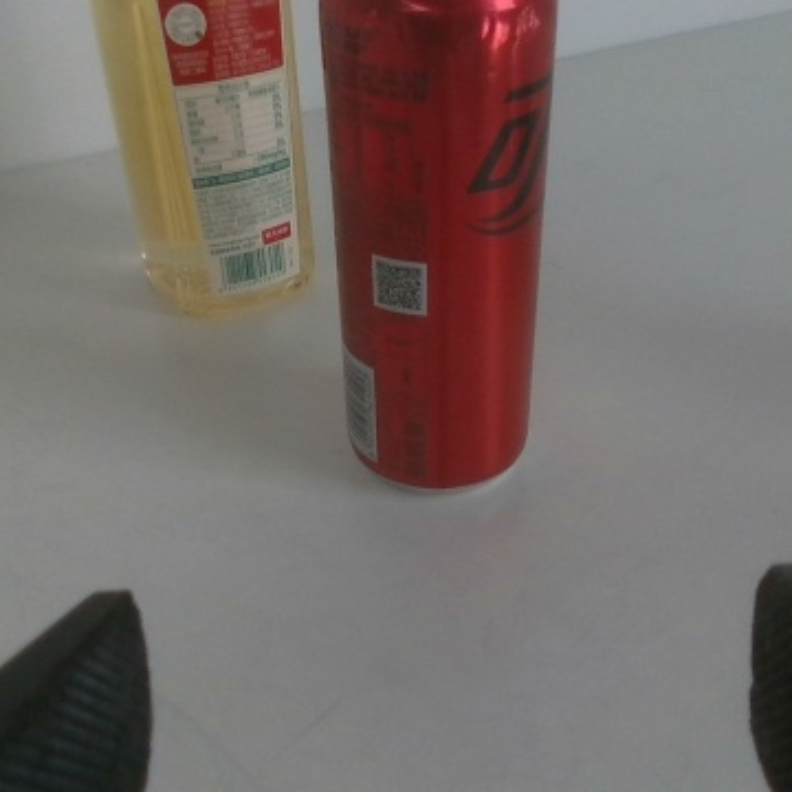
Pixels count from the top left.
Seen from the wrist camera, the yellow-liquid bottle located at 199,56 is offset from the fingertips by 7.4 centimetres left.
For the fingertips to be even with the can located at 438,64, the arm must advance 12.7 centimetres.
Projected onto the approach axis, the distance from the fingertips to the yellow-liquid bottle located at 199,56 comes to 23.6 centimetres.
Aligning the claw with the can located at 438,64 in the end effector's frame takes 0.0 centimetres left and 5.8 centimetres up.
